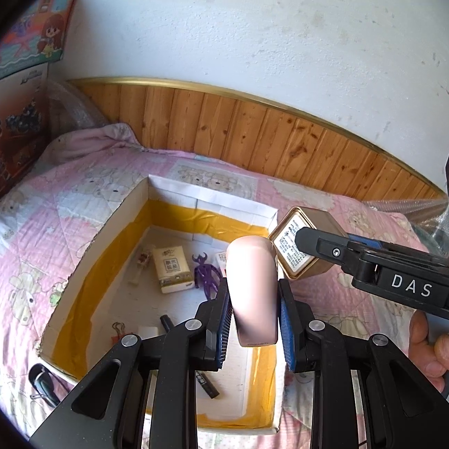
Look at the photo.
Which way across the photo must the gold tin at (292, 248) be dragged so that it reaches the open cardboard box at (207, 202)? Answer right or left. left
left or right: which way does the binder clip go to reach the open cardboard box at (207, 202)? right
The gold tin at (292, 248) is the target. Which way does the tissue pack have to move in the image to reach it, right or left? right
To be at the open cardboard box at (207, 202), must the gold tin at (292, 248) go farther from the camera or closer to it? farther
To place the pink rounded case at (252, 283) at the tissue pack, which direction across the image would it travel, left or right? left
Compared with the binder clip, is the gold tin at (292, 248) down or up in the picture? up
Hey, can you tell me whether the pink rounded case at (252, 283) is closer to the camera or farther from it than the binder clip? closer
